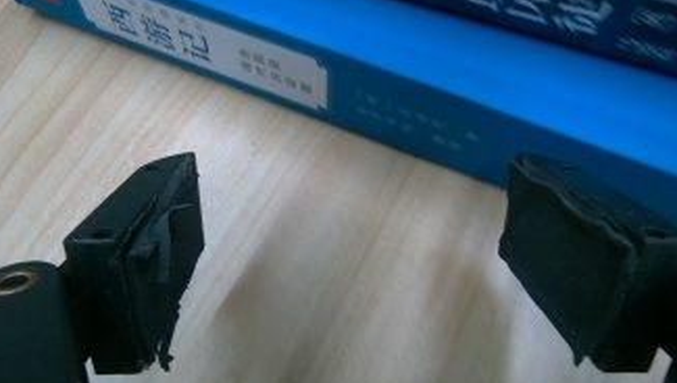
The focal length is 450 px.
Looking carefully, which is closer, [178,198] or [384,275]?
[178,198]

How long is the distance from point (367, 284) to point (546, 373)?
4.5 centimetres

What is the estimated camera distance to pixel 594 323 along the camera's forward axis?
75mm

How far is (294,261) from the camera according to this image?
115 mm

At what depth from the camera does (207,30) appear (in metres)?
0.12

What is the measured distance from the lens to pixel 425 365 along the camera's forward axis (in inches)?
4.12

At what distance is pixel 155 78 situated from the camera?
0.14 metres

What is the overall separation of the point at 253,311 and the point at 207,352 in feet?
0.05

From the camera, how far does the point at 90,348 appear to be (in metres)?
0.07

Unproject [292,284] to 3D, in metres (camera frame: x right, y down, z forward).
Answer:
(-0.012, 0.023, 0.113)

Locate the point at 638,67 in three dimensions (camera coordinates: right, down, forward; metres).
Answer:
(0.066, -0.027, 0.102)

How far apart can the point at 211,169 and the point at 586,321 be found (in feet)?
0.32

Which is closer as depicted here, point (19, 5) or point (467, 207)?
point (467, 207)

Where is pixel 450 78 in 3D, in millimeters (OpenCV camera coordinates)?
(25, -26, 103)

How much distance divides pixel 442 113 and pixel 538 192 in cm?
3.2

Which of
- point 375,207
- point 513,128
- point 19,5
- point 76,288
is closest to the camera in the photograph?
point 76,288

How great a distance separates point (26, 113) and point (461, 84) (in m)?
0.13

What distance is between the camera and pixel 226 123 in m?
0.13

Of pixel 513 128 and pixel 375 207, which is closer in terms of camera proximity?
pixel 513 128

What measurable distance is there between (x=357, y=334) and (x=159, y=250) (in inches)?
2.10

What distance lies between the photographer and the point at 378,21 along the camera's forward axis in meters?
0.11

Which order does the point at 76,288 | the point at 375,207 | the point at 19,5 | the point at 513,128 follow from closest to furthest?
the point at 76,288 < the point at 513,128 < the point at 375,207 < the point at 19,5

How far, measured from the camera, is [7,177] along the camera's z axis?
0.13 metres
